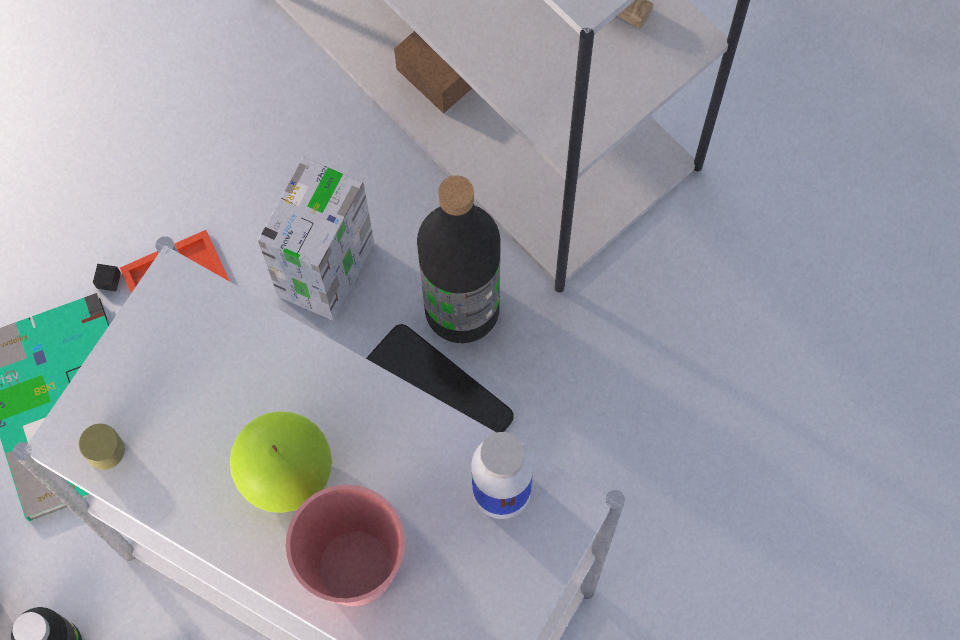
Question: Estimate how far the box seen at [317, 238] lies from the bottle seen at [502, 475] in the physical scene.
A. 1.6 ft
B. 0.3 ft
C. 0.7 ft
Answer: A. 1.6 ft

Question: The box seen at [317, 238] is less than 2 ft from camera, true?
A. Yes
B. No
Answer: B. No

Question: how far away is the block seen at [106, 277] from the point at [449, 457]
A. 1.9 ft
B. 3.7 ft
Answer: A. 1.9 ft

